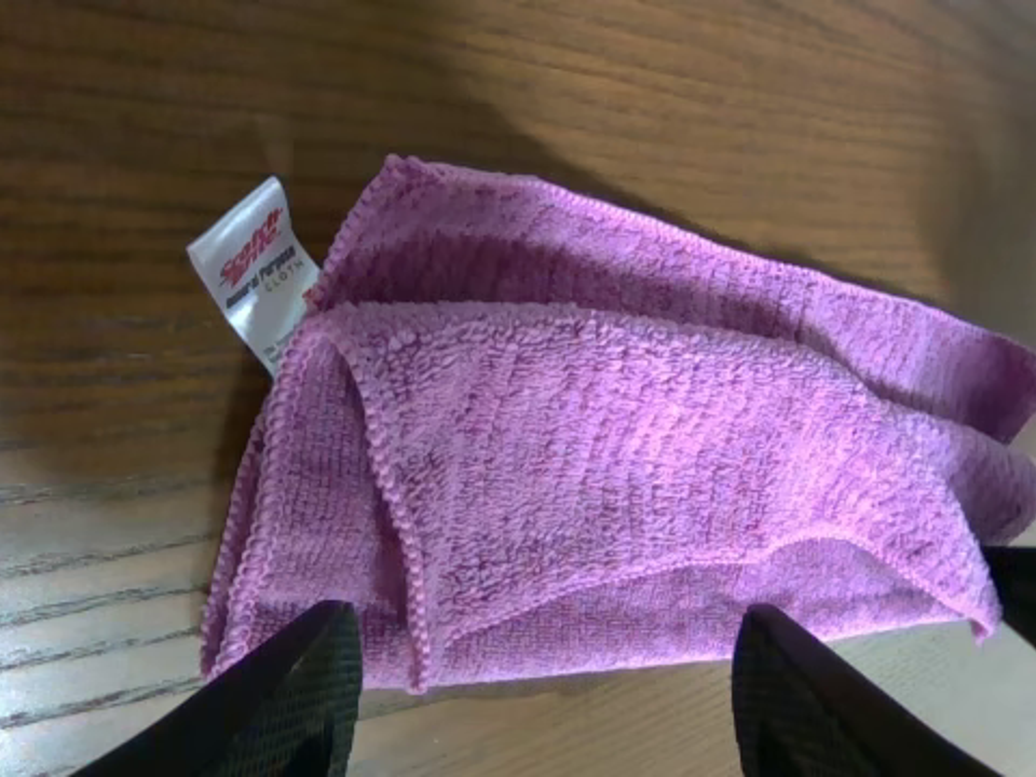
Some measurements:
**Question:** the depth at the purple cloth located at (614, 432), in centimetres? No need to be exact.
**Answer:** 17 centimetres

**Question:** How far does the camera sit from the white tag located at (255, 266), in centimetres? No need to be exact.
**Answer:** 14 centimetres

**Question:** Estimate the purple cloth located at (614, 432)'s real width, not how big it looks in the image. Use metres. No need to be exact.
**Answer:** 0.12 metres

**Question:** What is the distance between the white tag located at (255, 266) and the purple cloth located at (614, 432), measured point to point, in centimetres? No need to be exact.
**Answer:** 9 centimetres

